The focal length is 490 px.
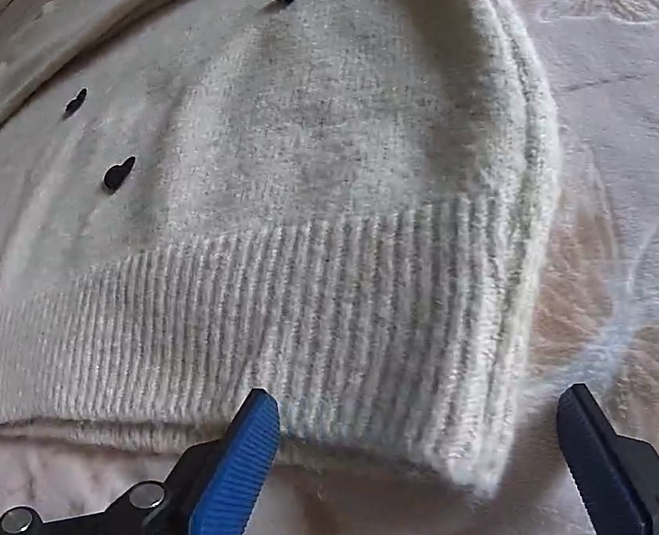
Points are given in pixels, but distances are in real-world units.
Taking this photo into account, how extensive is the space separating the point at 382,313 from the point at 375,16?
13.8cm

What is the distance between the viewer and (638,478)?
0.07 metres

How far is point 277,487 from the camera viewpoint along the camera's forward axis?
0.13 metres

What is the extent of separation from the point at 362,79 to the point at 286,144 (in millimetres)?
38

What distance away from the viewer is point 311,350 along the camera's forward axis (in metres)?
0.13

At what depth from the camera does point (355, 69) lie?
0.18 metres

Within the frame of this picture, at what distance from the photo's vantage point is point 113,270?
184 millimetres

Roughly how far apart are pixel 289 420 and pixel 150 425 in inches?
2.17

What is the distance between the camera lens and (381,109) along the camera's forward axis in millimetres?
165

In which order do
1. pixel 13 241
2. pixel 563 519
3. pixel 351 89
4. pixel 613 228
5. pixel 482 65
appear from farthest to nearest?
pixel 13 241, pixel 351 89, pixel 482 65, pixel 613 228, pixel 563 519

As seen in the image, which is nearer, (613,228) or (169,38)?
(613,228)

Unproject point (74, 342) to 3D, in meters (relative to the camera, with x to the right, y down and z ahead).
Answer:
(-0.105, 0.029, 0.178)

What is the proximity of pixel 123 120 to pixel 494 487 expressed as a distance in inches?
9.59

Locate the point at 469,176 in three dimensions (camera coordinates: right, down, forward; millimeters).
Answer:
(39, -26, 132)

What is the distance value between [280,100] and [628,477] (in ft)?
0.58

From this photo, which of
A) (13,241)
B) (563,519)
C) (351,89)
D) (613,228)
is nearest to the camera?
(563,519)

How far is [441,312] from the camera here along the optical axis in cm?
11.8

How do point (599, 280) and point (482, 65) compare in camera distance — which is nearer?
point (599, 280)

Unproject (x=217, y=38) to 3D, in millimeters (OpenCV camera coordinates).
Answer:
(-65, -123, 241)

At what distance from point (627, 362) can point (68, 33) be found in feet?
1.41

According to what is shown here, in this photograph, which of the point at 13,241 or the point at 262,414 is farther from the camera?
the point at 13,241

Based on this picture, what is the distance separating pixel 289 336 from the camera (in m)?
0.14

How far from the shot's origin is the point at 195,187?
0.606ft
